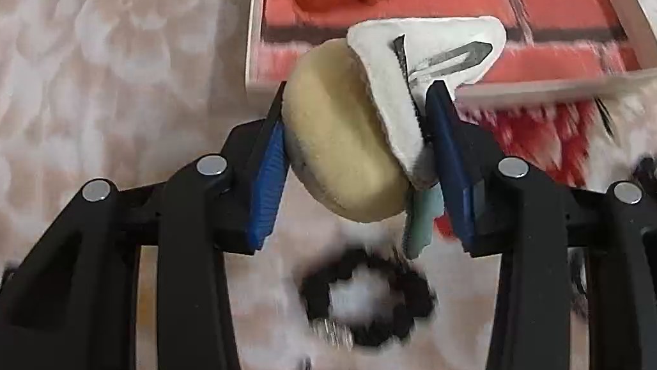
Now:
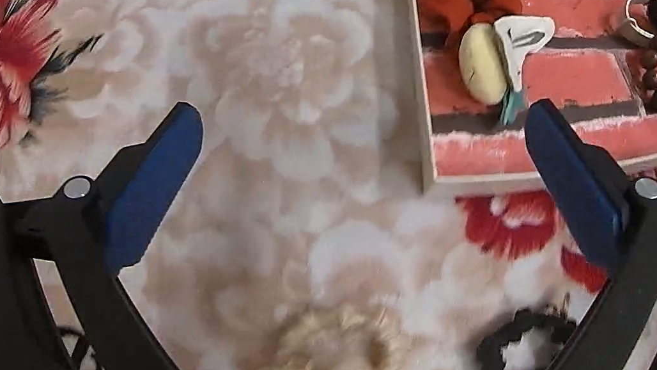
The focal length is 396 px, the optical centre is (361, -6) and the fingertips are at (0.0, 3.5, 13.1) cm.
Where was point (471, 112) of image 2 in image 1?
[316, 25]
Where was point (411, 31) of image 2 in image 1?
out of view
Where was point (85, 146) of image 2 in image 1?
out of view
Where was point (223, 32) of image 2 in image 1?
out of view
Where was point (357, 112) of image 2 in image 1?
[200, 20]
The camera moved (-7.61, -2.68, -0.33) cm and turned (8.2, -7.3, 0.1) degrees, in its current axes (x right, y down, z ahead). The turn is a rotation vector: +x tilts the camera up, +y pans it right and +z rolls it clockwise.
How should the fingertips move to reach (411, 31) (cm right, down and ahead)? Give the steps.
In image 1: out of view, so can't triangulate
Estimated depth ≈ 30.7 cm
Right of the camera = (x − centre x) × depth / focal length = (411 − 361) × 30.7 / 396 = 3.9 cm
Down from the camera = (y − centre y) × depth / focal length = (31 − (-6)) × 30.7 / 396 = 2.9 cm
Offset = (right, down, depth) − fingertips = (3.9, 2.9, 30.7) − (0.0, 3.5, 13.1) = (3.9, -0.6, 17.6) cm
Between the fingers? no
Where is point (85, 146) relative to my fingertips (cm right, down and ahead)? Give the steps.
In image 1: out of view, so can't triangulate
Estimated depth ≈ 22.1 cm
Right of the camera ≈ -20.1 cm
Down from the camera ≈ 11.0 cm
Offset = (right, down, depth) − fingertips = (-20.1, 11.0, 22.1) − (0.0, 3.5, 13.1) = (-20.1, 7.5, 9.0) cm
Between the fingers? no
